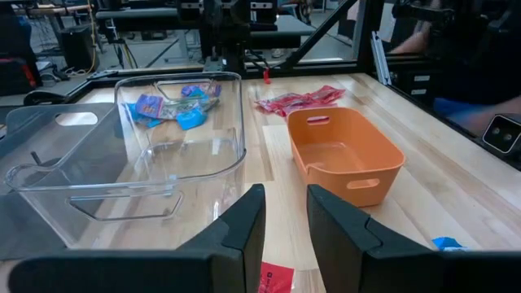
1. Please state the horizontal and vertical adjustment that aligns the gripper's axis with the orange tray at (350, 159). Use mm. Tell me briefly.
Shift 110 millimetres right and 83 millimetres down.
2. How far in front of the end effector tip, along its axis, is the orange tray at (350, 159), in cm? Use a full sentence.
The forward distance from the fingertips along the tool axis to the orange tray at (350, 159) is 24.2 centimetres.
